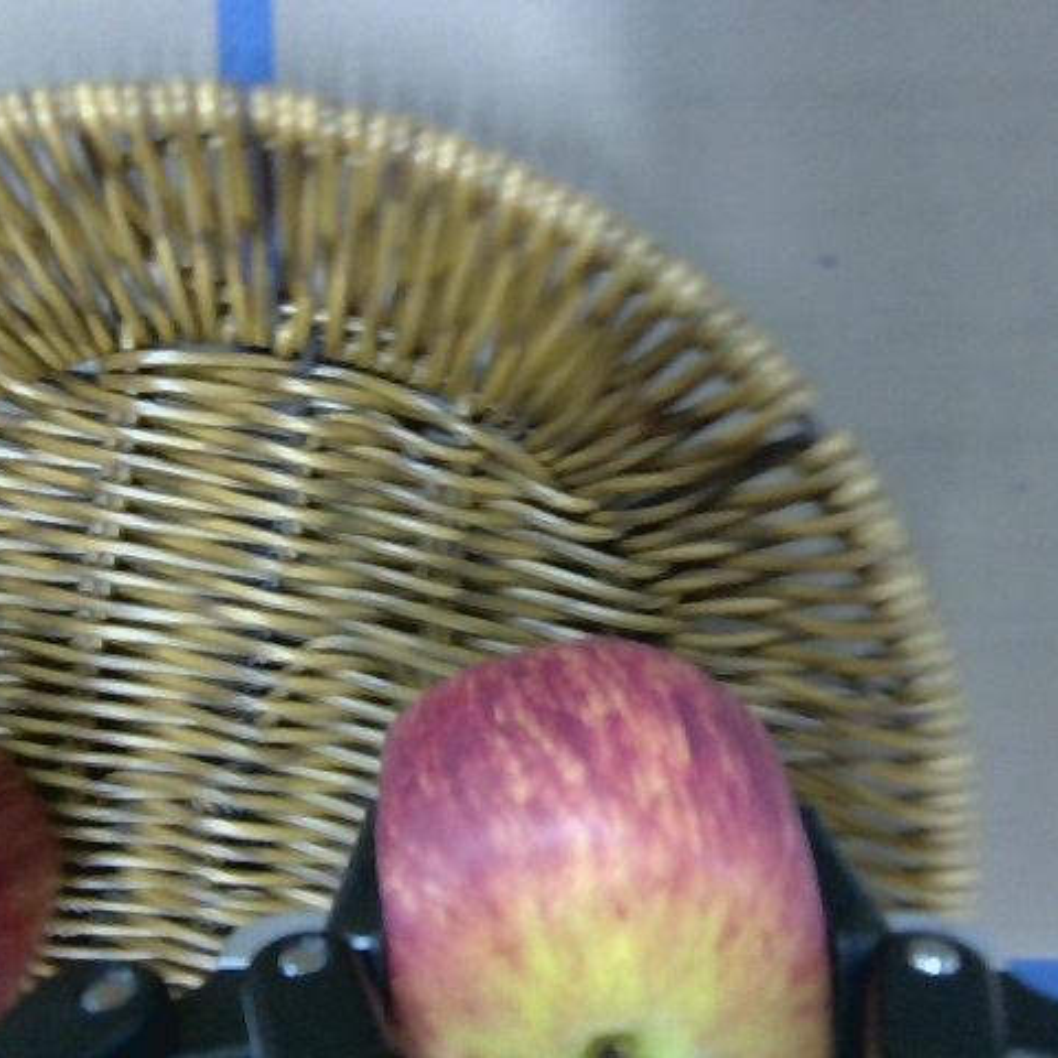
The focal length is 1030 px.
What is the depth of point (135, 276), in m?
0.18
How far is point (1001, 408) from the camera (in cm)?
19.4
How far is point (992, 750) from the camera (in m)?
0.21
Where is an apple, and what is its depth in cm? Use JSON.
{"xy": [602, 893], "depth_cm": 11.1}
